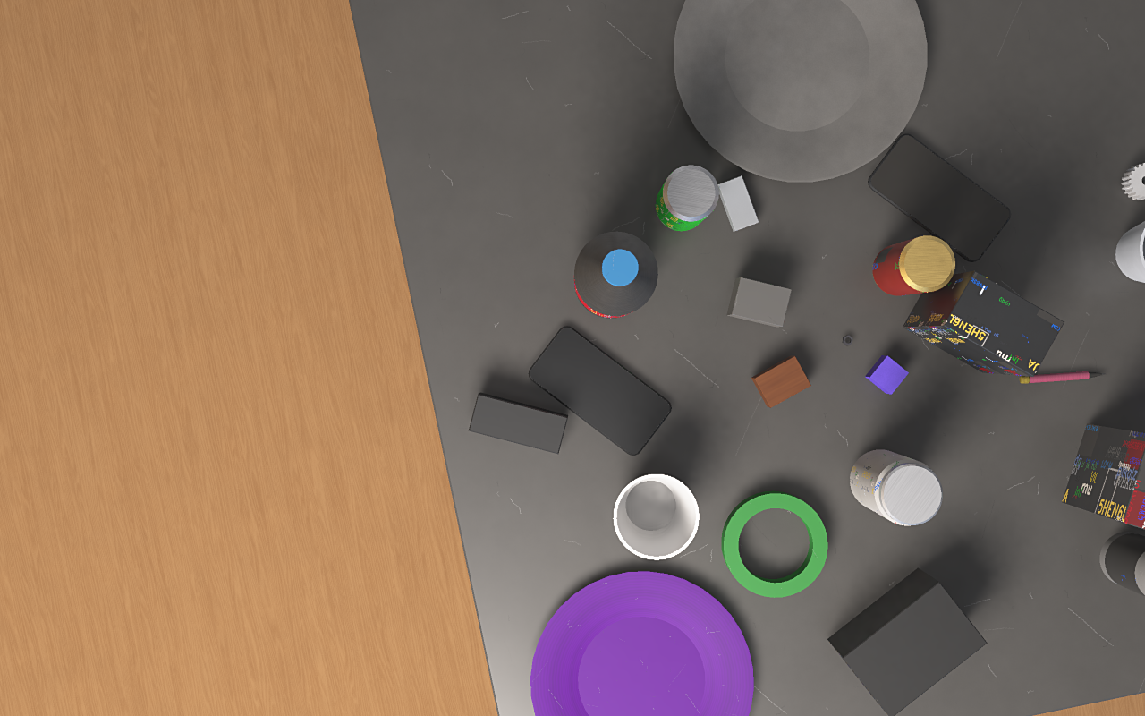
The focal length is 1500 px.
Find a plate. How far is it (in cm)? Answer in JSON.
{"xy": [800, 80], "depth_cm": 154.1}
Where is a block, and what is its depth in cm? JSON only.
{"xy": [518, 422], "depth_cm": 150.8}
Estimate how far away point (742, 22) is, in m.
1.540
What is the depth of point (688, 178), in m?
1.413
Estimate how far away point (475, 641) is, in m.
2.397
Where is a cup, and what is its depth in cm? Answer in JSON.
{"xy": [656, 516], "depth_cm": 154.7}
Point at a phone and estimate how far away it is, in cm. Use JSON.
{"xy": [939, 198], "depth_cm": 153.8}
